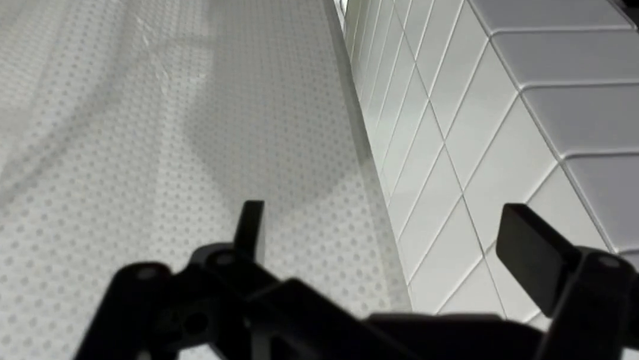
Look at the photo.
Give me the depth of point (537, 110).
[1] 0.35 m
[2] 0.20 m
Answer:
1
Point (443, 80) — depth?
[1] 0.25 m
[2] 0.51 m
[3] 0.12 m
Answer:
2
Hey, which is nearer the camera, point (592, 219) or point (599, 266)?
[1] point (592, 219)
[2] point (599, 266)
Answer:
2
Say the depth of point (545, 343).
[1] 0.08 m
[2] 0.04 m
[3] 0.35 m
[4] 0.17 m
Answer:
1
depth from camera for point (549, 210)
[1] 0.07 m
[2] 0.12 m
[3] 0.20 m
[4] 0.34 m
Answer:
4
